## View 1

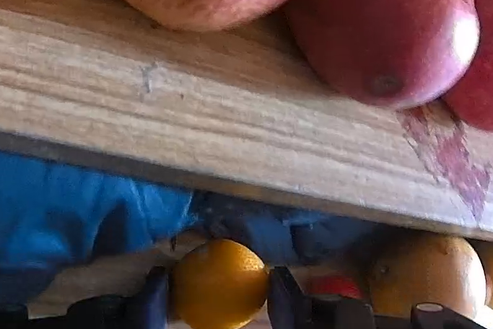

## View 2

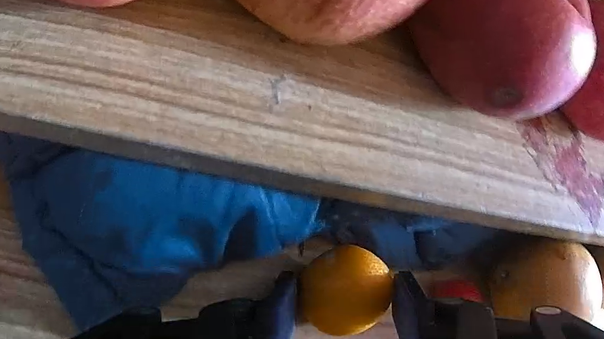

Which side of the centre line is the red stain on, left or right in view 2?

Right

